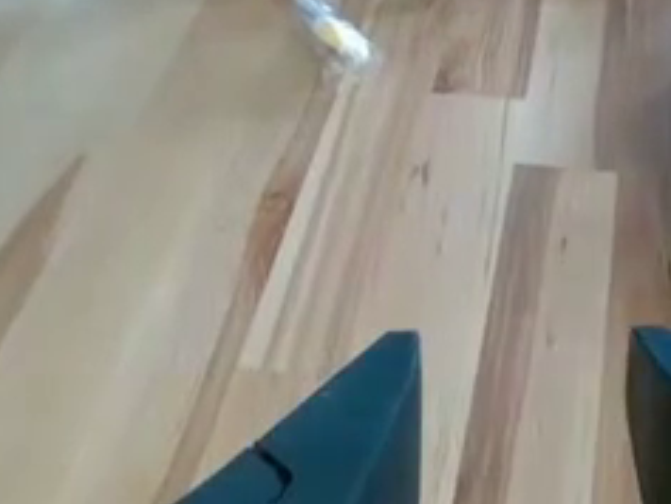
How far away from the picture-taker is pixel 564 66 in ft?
1.37

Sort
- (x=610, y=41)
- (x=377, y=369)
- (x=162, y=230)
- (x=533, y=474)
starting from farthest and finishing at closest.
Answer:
(x=610, y=41), (x=162, y=230), (x=533, y=474), (x=377, y=369)

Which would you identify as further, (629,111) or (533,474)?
(629,111)

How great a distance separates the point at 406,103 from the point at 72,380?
0.18 m

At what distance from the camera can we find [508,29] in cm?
43.9

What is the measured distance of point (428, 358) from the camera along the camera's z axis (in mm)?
334

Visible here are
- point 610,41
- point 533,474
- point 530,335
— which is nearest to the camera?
point 533,474

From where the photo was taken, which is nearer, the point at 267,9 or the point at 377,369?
the point at 377,369

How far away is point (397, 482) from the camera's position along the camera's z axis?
8.2 cm

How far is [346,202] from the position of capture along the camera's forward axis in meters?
0.39

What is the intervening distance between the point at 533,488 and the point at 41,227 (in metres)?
0.23

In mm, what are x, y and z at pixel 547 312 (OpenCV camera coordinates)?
(80, 23, 337)

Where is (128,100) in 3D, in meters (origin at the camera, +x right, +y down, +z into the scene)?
(-0.096, -0.072, 0.447)

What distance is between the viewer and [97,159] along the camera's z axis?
0.42 meters

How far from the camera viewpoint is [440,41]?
441 mm

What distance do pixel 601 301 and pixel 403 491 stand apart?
26.8 centimetres

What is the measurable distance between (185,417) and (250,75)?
0.594ft

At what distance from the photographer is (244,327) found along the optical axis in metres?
0.36

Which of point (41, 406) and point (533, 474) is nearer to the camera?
point (533, 474)

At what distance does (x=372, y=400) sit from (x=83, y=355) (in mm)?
293

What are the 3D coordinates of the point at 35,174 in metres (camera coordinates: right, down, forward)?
(-0.130, -0.035, 0.424)

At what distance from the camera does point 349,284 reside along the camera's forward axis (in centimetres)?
36.0

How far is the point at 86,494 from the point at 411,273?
0.452 ft
